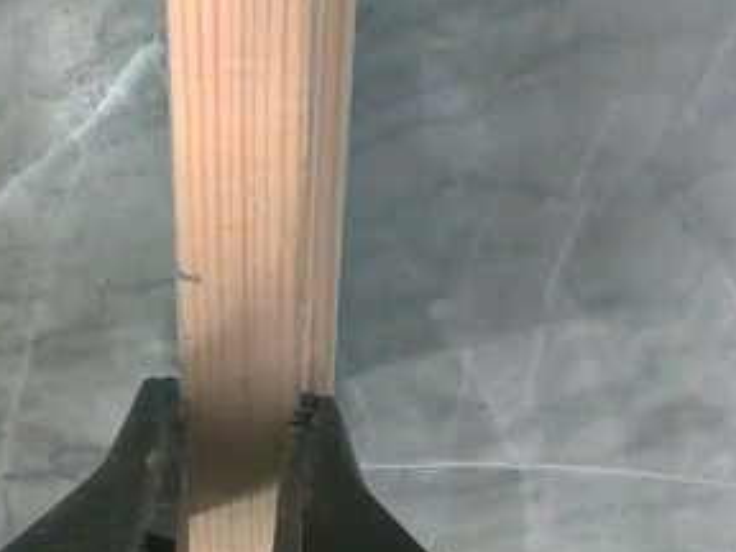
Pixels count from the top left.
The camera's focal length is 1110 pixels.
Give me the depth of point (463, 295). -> I'd estimate 15.3 cm.
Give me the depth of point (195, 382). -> I'd estimate 12.7 cm.
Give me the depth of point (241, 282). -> I'd estimate 12.1 cm.
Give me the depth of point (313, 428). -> I'd estimate 12.4 cm.
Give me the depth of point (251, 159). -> I'd estimate 11.5 cm.
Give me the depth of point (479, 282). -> I'd estimate 15.2 cm.
